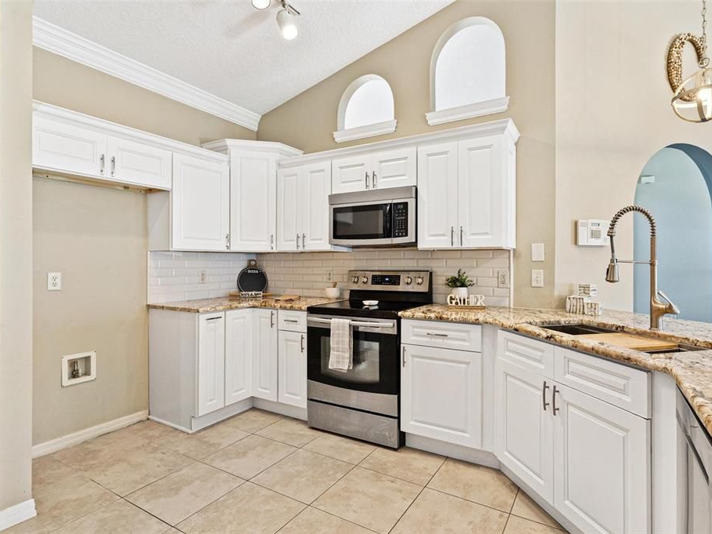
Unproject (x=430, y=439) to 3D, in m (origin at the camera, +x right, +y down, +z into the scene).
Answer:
(0.51, 1.18, 2.73)

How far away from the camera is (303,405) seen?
320 cm

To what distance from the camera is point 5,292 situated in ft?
6.73

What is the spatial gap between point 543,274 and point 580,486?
1.51m

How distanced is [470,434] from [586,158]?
2064mm

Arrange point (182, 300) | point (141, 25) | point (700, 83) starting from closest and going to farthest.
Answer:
point (700, 83) → point (141, 25) → point (182, 300)

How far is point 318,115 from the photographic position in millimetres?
3982

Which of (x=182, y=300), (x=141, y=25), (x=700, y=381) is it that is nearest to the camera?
(x=700, y=381)

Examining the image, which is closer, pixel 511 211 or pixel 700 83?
pixel 700 83

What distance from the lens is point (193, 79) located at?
11.6ft

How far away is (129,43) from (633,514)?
4027 mm

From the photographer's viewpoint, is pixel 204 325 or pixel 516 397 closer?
pixel 516 397

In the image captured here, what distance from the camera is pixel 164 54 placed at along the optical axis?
3.19 meters

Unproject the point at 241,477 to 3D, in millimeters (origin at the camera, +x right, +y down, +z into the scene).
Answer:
(-682, 1262, 2458)

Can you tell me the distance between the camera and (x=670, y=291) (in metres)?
4.07

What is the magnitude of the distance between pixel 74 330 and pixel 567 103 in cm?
389

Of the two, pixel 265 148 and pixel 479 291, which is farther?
pixel 265 148

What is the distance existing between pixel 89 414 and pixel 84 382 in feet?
0.81

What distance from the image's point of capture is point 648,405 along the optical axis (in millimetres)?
1417

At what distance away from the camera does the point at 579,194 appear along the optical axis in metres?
2.82

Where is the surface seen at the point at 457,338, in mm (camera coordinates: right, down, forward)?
(651, 456, 2555)

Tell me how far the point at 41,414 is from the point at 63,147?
5.82 ft

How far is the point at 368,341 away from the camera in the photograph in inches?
113
